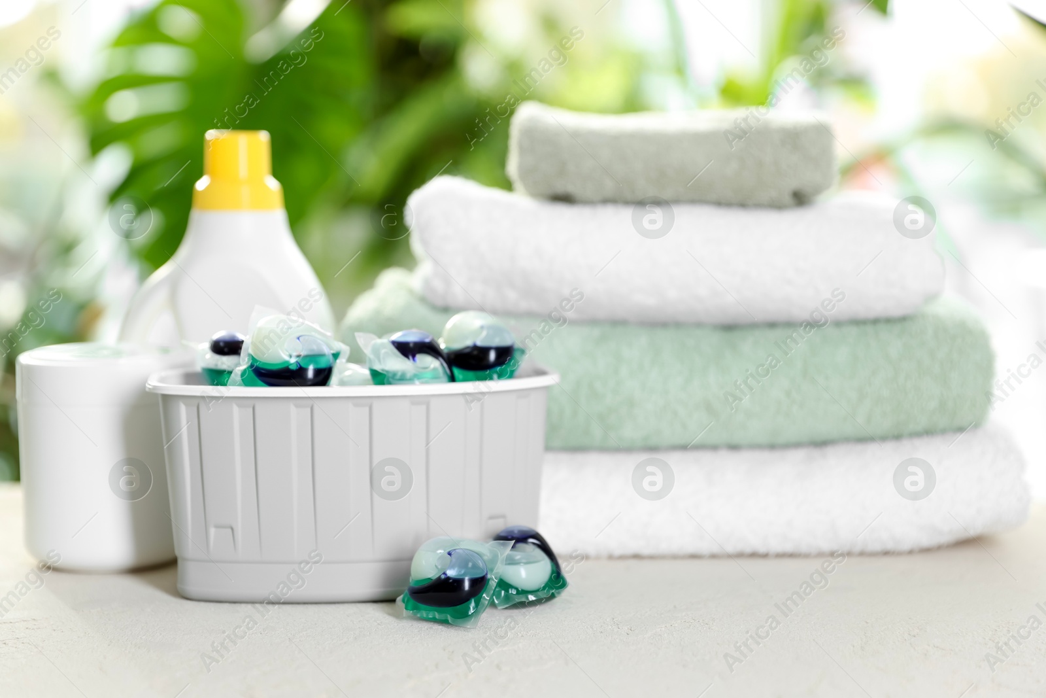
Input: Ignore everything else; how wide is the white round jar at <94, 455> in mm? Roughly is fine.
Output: Around 68 millimeters
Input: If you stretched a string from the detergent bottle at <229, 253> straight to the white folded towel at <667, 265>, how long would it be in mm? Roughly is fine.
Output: Around 223 millimeters
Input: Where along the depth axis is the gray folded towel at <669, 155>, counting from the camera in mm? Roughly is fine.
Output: Around 711 millimeters
